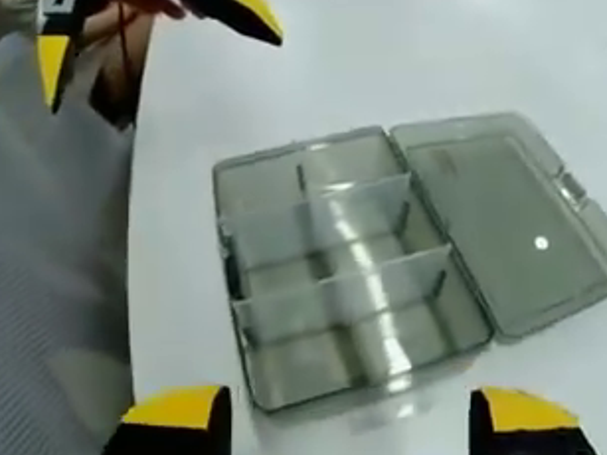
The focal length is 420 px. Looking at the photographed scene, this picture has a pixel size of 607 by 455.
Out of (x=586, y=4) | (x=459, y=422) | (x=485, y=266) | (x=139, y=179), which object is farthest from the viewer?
(x=586, y=4)

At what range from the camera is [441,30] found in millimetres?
443

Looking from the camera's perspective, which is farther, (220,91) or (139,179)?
(220,91)

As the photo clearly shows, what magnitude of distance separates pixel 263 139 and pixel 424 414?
0.813 ft

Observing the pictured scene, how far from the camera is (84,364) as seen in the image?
0.231m

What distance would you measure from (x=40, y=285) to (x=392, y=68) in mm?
369

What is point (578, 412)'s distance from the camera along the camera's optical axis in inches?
7.18

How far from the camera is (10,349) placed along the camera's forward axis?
191mm

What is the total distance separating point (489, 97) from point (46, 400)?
0.425m

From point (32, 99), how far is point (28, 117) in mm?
17

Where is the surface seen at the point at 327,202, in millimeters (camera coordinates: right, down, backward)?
(13, -14, -238)

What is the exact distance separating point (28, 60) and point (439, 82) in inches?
14.86

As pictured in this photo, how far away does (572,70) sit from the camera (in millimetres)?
379

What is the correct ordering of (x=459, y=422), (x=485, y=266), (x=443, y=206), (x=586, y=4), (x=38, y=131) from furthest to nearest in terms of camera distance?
(x=586, y=4)
(x=38, y=131)
(x=443, y=206)
(x=485, y=266)
(x=459, y=422)

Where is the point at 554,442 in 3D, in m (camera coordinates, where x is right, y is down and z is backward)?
(0.053, 0.048, -0.070)

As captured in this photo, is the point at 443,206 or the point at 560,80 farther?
the point at 560,80

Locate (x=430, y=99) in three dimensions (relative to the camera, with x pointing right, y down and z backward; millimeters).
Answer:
(115, -117, -359)

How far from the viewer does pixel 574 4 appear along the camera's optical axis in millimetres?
495

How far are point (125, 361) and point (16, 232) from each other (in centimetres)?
11.3

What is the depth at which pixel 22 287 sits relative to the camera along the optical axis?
22.1cm

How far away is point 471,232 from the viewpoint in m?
0.235

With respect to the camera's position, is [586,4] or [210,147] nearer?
[210,147]

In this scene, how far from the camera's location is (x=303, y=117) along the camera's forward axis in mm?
360
